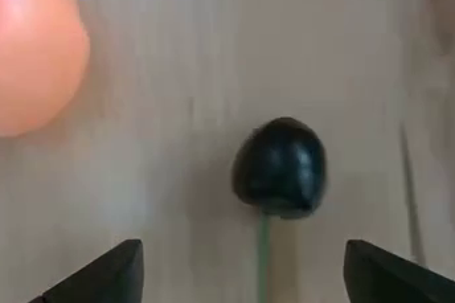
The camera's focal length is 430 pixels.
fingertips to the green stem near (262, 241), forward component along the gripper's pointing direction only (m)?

Estimated 0.011 metres.

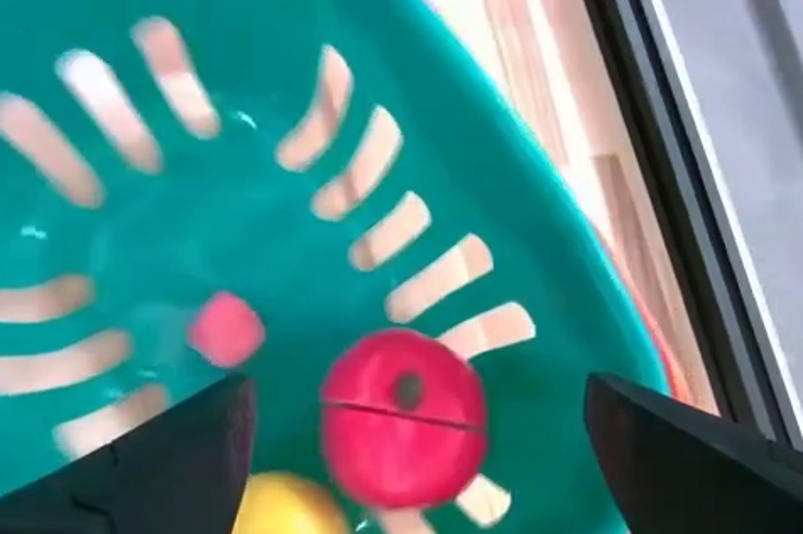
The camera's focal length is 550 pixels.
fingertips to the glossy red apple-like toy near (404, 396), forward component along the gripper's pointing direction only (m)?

Estimated 0.057 metres.

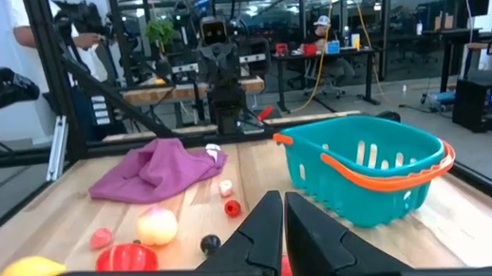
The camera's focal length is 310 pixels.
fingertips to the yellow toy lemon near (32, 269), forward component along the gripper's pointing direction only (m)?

Estimated 0.157 metres.

